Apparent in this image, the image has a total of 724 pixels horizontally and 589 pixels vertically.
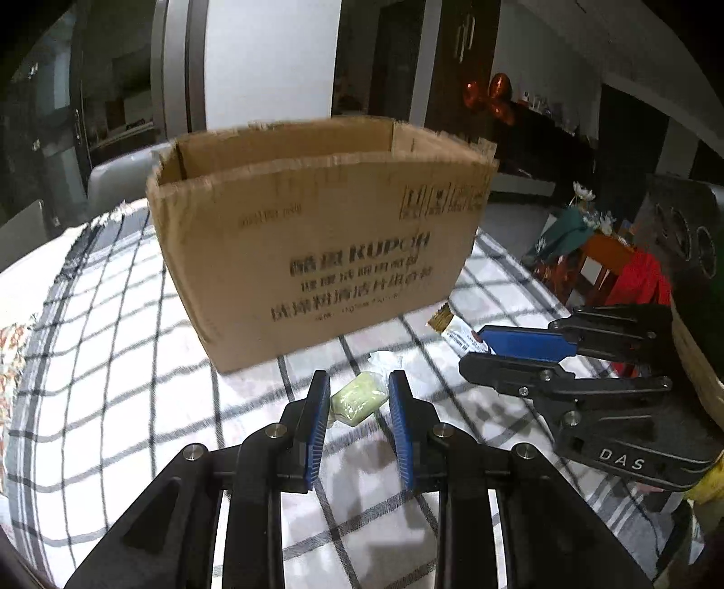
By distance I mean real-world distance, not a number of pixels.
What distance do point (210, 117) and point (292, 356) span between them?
49.81 inches

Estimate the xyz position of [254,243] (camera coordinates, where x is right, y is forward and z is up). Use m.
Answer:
(-0.053, 0.133, 0.033)

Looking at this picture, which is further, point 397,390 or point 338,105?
point 338,105

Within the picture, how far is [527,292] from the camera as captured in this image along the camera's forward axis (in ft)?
1.007

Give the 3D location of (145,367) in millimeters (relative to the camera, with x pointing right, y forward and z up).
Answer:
(-190, 190, -52)

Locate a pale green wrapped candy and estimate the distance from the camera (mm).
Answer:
(360, 399), 115 mm

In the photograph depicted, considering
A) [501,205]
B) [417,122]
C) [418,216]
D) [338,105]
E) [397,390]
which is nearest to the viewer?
[397,390]

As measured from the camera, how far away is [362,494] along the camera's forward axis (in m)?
0.149

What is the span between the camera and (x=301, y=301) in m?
0.180

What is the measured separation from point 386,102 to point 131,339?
326.4cm

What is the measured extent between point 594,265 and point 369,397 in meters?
0.559

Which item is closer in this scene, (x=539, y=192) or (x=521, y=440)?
(x=521, y=440)

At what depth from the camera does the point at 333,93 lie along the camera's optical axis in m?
1.031

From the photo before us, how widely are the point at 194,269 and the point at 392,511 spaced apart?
0.183 m

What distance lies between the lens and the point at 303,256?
15.5 cm

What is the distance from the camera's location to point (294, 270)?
15.9cm

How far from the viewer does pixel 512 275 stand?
329mm

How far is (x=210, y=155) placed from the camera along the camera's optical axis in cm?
19.6

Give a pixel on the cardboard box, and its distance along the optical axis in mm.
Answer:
(317, 254), 159 mm
